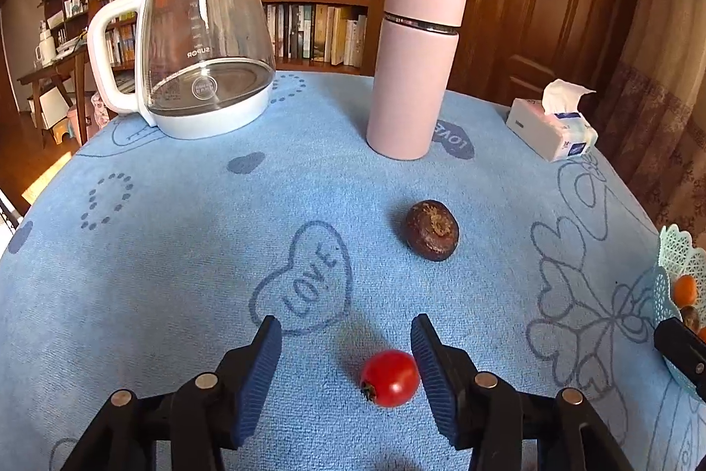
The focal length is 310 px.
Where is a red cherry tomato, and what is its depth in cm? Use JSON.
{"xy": [388, 378], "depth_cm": 12.8}
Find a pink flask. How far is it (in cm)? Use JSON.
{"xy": [419, 35], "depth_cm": 18.6}
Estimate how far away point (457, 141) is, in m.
0.313
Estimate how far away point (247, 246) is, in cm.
19.4
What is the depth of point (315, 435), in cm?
12.7
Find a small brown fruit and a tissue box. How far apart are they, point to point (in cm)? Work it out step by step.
Small brown fruit: at (430, 226), depth ≈ 19.5 cm
Tissue box: at (559, 136), depth ≈ 29.0 cm
Offset across the image ≈ 23.9 cm
Depth offset = 29.0 - 19.5 = 9.5 cm
Straight-line distance = √(offset across the image² + depth offset²) = √(23.9² + 9.5²) = 25.7 cm
